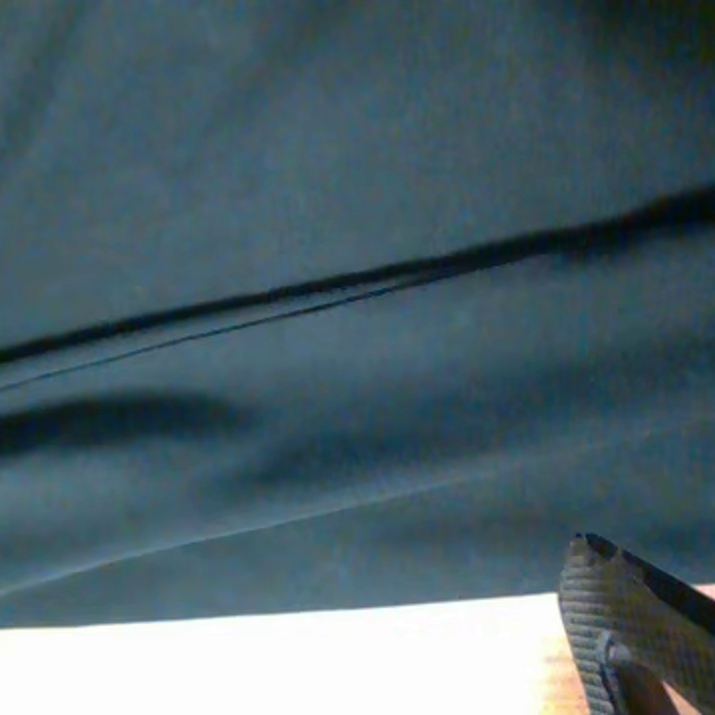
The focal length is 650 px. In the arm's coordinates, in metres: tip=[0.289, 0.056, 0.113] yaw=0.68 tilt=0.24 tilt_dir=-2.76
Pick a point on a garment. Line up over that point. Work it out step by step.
Garment: at (243, 304)
Where the gripper would land: (353, 332)
Offset right in the picture ≈ -0.036 m
Offset up in the picture ≈ 0.006 m
Picture right, in the arm's axes = (cos(yaw), sin(yaw)) = (cos(0.68), sin(0.68)) = (0.778, 0.629)
Picture up, in the arm's axes = (-sin(yaw), cos(yaw)) = (-0.629, 0.778)
Move = offset right * picture right + offset up * picture up = -0.036 * (0.778, 0.629) + 0.006 * (-0.629, 0.778) = (-0.032, -0.018) m
Goal = tip + move = (0.289, 0.056) + (-0.032, -0.018) = (0.257, 0.038) m
Distance to move = sqrt((-0.032)^2 + (-0.018)^2) = 0.037 m
Already lined up (within 0.02 m)? 0.037 >= 0.02, so no
